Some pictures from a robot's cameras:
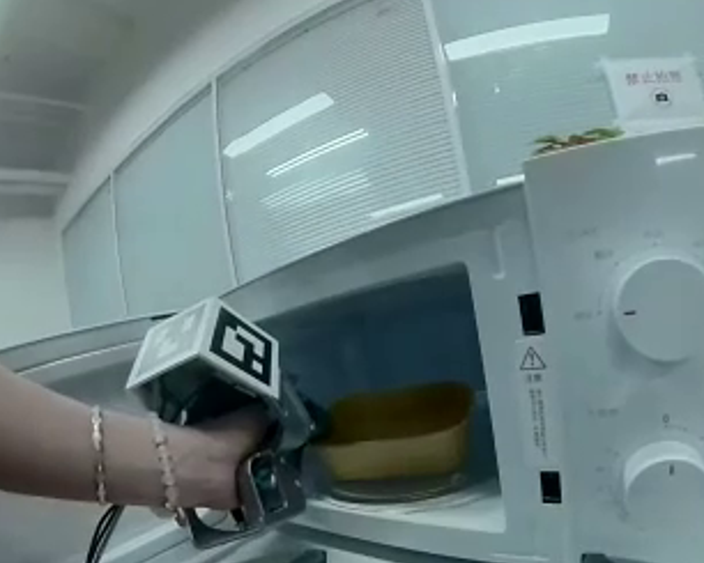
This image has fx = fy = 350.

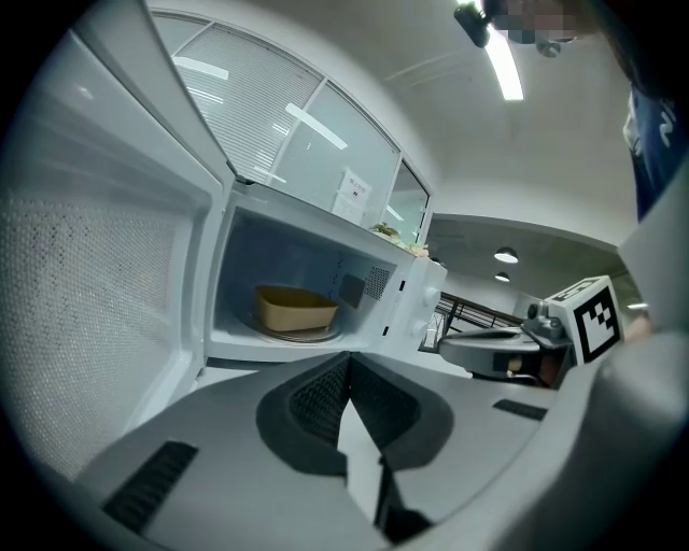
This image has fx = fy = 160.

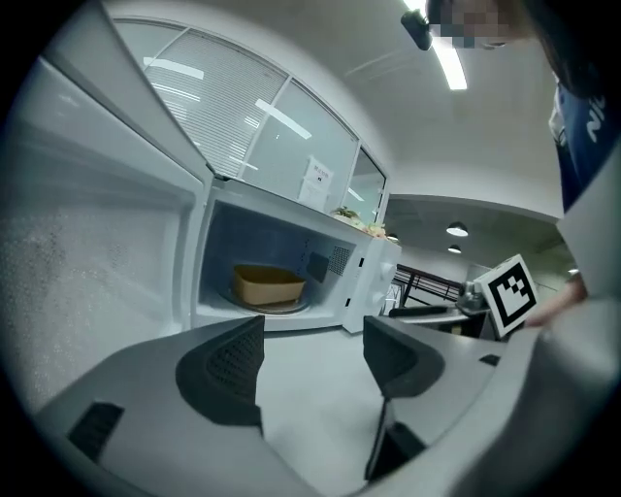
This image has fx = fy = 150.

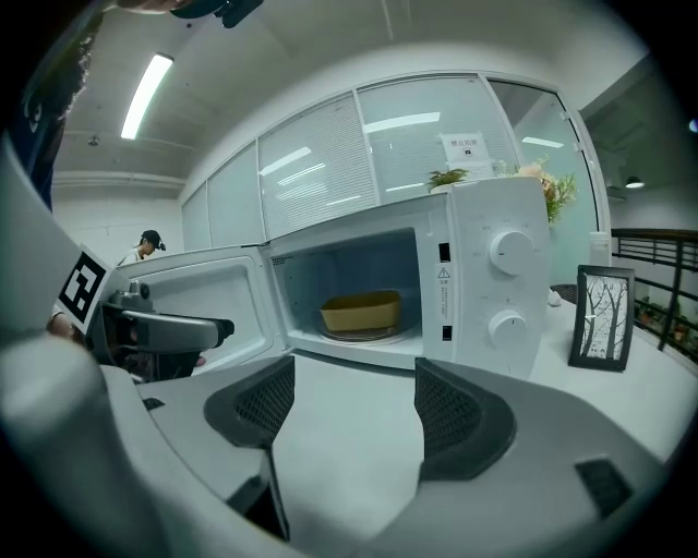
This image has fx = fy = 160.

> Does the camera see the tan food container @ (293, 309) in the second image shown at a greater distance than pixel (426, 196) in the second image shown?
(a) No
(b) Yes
(a) No
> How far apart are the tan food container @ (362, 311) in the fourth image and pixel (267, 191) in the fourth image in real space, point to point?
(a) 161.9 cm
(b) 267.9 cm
(a) 161.9 cm
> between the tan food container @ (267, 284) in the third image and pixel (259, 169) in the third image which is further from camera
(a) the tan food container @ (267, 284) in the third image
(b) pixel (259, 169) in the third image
(b) pixel (259, 169) in the third image
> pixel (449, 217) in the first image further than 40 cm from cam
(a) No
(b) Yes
(a) No
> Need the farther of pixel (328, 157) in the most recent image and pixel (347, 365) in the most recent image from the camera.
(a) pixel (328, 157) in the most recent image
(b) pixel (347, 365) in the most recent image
(a) pixel (328, 157) in the most recent image
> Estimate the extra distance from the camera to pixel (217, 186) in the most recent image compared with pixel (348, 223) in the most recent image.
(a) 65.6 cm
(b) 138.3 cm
(b) 138.3 cm
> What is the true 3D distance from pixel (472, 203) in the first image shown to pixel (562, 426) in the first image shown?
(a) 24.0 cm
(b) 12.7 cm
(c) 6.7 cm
(b) 12.7 cm
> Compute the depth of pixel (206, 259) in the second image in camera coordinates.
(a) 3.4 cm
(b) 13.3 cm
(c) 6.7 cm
(b) 13.3 cm
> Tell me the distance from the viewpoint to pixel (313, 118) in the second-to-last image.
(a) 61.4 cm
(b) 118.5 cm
(b) 118.5 cm
